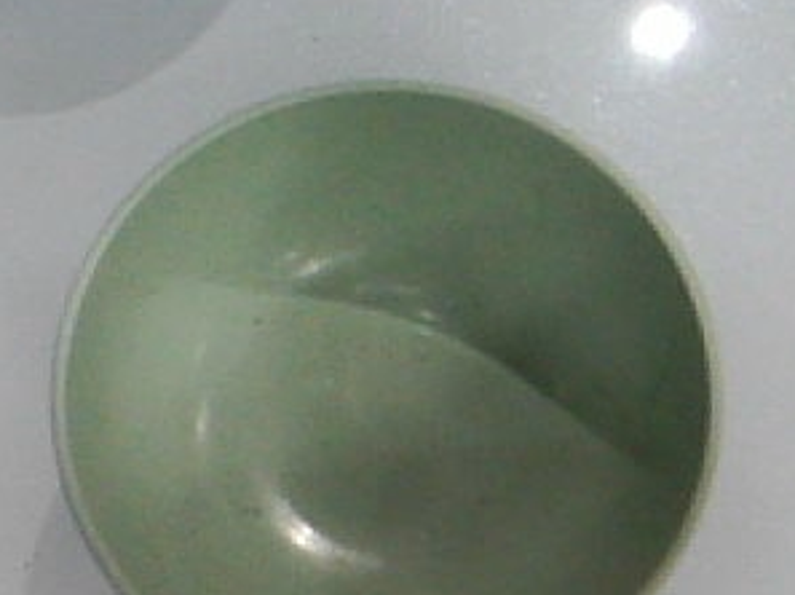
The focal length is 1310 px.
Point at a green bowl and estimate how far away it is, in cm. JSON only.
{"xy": [386, 376], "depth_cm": 31.0}
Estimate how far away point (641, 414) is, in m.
0.275
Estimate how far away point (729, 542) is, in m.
0.313
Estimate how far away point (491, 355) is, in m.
0.309
